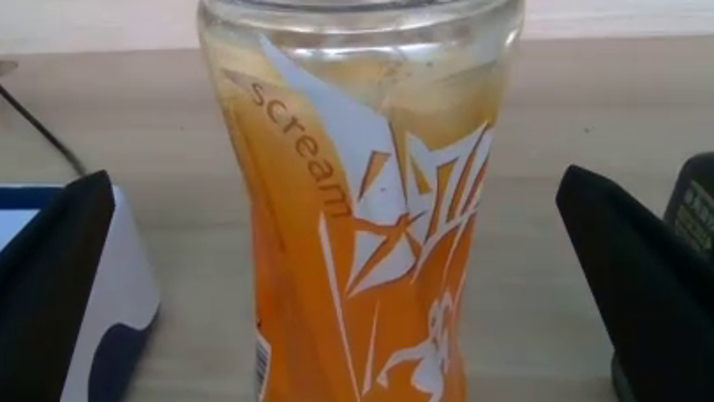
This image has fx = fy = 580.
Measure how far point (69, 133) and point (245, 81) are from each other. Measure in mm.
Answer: 336
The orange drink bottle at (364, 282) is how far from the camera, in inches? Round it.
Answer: 5
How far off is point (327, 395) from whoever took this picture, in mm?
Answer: 157
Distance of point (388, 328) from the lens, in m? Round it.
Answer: 0.14
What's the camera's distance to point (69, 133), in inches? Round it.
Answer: 15
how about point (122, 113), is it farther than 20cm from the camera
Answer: Yes.
